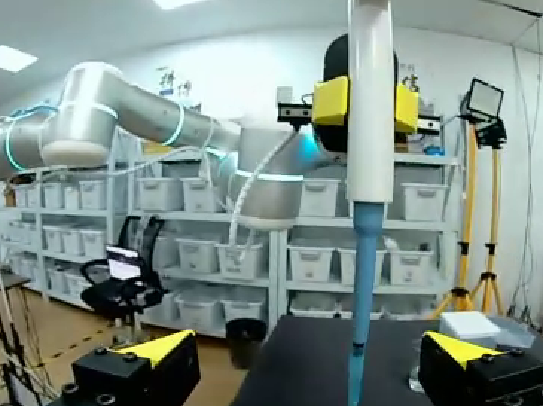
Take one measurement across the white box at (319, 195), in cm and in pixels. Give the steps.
True size ≈ 24.1 cm
Endpoints: (317, 216), (321, 178)
Size in pixels = sqrt((321 - 317)^2 + (216 - 178)^2) = 38 px
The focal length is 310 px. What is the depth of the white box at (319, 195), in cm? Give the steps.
Distance from the camera = focal length * true size / size in pixels = 310 * 24.1 / 38 = 196.6 cm
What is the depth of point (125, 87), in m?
0.463
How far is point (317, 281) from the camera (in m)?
1.999
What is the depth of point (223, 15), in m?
2.172
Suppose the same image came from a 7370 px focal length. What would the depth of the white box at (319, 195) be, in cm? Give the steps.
Distance from the camera = focal length * true size / size in pixels = 7370 * 24.1 / 38 = 4674.1 cm
